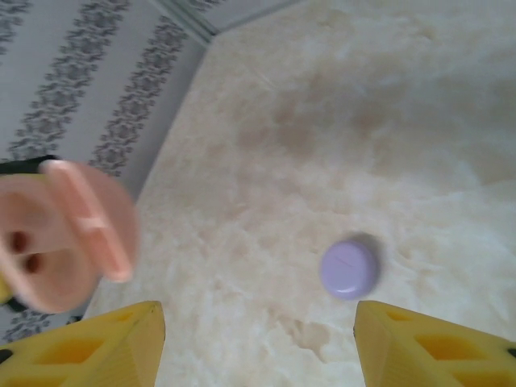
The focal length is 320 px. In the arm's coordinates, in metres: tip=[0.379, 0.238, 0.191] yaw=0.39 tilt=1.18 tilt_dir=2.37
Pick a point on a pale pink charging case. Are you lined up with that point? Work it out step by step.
Pale pink charging case: pixel (68, 222)
Going straight down, the gripper lands at: (451, 357)
Gap right in the image ≈ -0.047 m
Gap up in the image ≈ 0.031 m
Image right, in the arm's axes = (cos(yaw), sin(yaw)) = (cos(0.39), sin(0.39)) = (0.925, 0.380)
Image up, in the arm's axes = (-sin(yaw), cos(yaw)) = (-0.380, 0.925)
Move = gap right × image right + gap up × image up = -0.047 × (0.925, 0.380) + 0.031 × (-0.380, 0.925) = (-0.055, 0.011) m
New position = tip + move = (0.379, 0.238) + (-0.055, 0.011) = (0.324, 0.249) m
Distance to move = √((-0.055)² + 0.011²) = 0.056 m
Lined up (within 0.02 m)? 0.056 ≥ 0.02, so no
